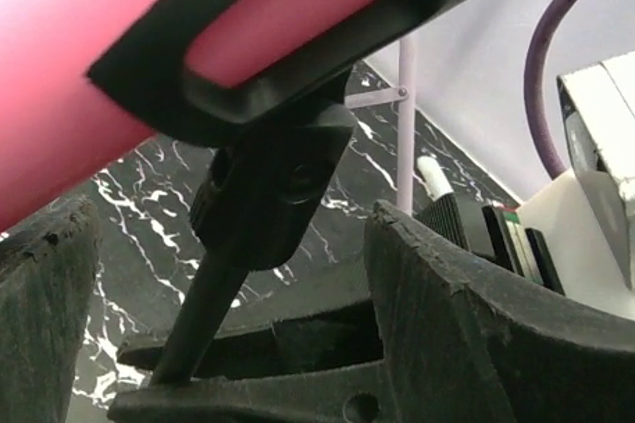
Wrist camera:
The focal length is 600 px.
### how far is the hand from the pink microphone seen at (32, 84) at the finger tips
Close to 8.1 cm.

